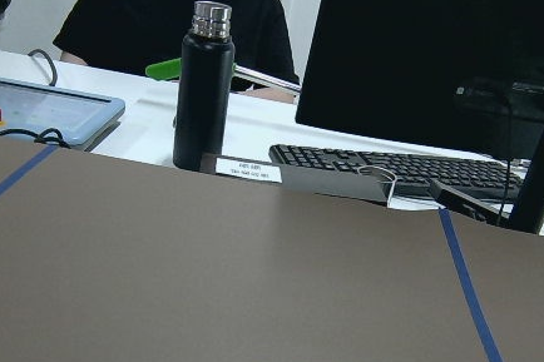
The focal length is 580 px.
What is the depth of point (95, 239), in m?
0.447
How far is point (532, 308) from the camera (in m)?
0.465
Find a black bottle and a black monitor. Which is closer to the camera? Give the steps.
Black bottle: at (203, 88), depth ≈ 78.0 cm
Black monitor: at (460, 49), depth ≈ 63.2 cm
Compare the depths: 63.2 < 78.0
Answer: black monitor
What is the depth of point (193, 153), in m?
0.823
